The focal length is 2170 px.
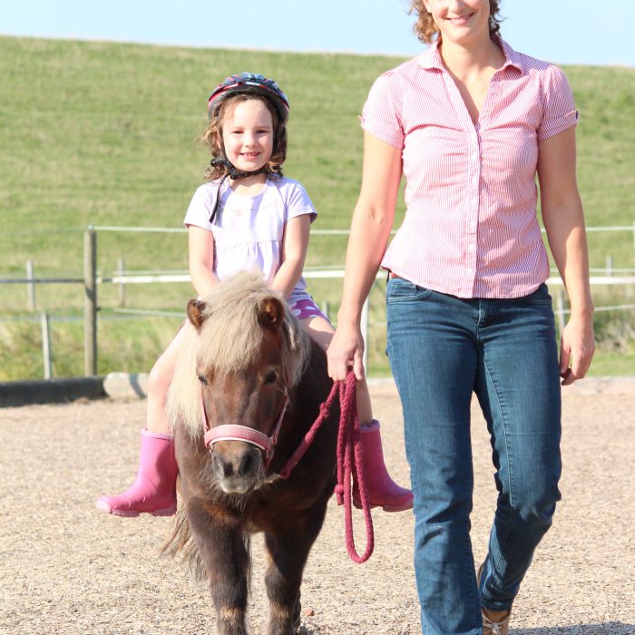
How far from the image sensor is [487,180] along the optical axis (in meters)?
6.08

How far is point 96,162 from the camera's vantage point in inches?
2532

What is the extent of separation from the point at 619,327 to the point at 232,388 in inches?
849

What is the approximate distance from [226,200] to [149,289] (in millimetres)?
36447

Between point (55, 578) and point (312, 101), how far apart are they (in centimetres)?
6657

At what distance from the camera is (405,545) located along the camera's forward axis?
1079 cm

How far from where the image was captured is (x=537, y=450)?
6.11 metres

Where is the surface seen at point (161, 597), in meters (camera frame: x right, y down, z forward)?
(-0.65, 1.17, 9.02)

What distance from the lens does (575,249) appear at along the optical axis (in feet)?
21.0

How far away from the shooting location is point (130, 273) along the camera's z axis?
46375 millimetres

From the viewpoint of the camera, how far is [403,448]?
16.0 meters

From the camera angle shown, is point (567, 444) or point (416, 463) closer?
point (416, 463)

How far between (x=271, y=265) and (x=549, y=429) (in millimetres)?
2278

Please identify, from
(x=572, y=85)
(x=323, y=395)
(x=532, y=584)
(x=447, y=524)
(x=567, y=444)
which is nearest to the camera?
(x=447, y=524)

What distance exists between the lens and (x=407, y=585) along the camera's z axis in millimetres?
9273

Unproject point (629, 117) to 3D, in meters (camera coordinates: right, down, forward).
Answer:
(10.80, -6.94, 75.12)

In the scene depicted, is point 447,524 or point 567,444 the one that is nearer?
point 447,524

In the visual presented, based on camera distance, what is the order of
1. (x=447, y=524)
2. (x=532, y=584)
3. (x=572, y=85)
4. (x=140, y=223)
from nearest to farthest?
(x=447, y=524), (x=532, y=584), (x=140, y=223), (x=572, y=85)

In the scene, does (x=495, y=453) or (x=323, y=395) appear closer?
(x=495, y=453)

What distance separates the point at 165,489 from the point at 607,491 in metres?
5.48

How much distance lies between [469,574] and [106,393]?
52.0 ft

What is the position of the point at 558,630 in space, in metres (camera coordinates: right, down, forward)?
(0.89, 1.15, 7.96)

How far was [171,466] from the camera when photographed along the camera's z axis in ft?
27.0
